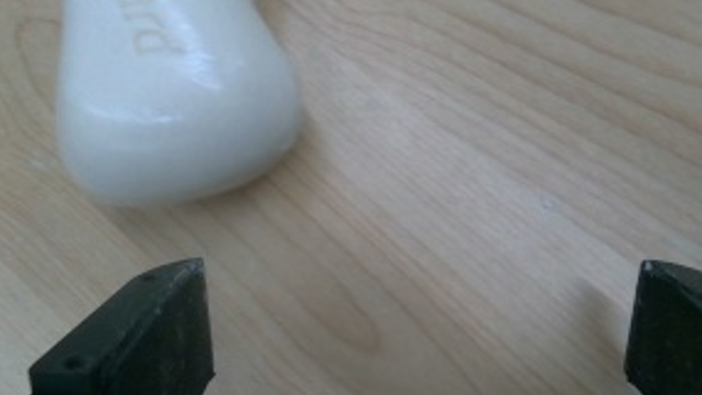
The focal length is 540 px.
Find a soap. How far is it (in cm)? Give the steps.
Pixel: (170, 77)
Edge pixels: (57, 85), (295, 85)
Span in the image = 295 − 57 = 238 px
Real span ≈ 4.6 cm
Distance from the camera = focal length × real span / span in the image = 540 × 4.6 / 238 = 10.4 cm
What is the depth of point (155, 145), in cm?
10.1
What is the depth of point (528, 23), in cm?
12.3
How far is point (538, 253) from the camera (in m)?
0.113
